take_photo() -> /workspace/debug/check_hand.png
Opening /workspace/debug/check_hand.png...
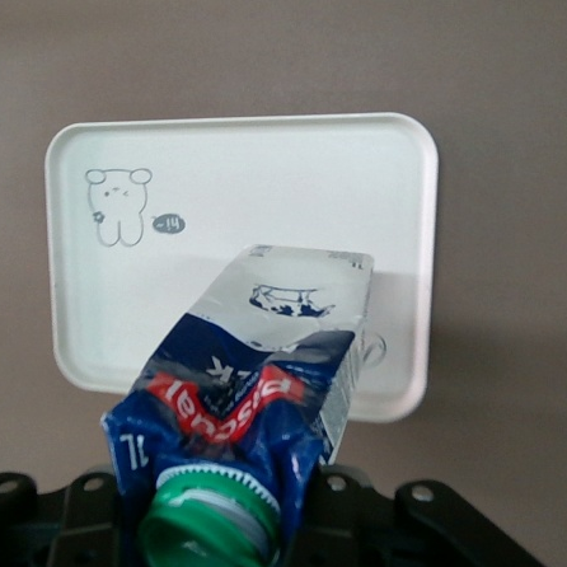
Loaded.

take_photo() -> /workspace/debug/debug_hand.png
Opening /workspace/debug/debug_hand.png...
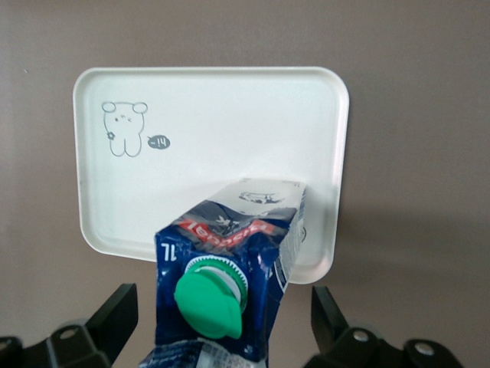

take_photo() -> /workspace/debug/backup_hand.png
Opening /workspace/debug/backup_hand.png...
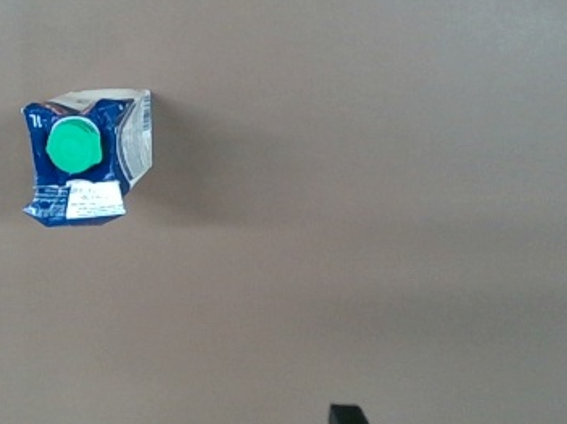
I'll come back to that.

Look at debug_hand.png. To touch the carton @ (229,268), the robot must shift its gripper 2 mm right, 25 mm up and 25 mm back.
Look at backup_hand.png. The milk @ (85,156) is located 230 mm from the end effector's fingertips.
